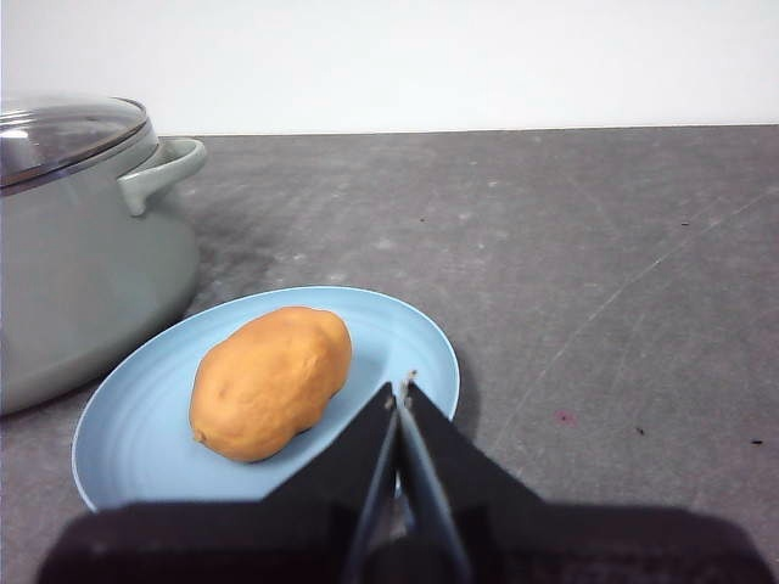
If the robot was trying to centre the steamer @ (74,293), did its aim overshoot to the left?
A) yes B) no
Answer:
B
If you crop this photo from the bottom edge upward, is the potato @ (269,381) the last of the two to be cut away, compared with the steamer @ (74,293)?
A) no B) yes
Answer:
A
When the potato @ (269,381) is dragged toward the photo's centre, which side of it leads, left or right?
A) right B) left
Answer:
A
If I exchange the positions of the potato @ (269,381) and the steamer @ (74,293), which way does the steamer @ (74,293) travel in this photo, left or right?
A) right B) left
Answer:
A
